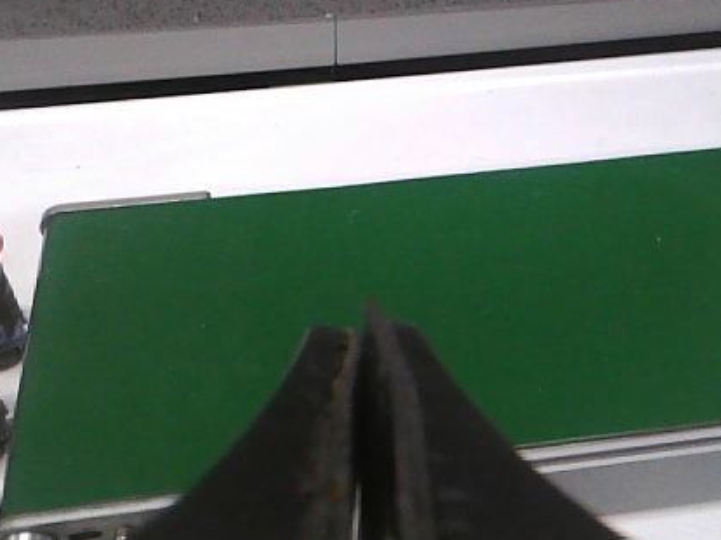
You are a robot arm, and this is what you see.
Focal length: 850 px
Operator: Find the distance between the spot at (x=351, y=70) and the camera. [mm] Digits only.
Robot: 585
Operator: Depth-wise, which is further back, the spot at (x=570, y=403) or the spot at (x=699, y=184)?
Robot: spot at (x=699, y=184)
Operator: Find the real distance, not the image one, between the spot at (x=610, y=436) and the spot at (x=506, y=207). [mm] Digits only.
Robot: 122
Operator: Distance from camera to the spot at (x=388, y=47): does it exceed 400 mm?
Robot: Yes
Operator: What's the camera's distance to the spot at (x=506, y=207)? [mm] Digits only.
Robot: 411
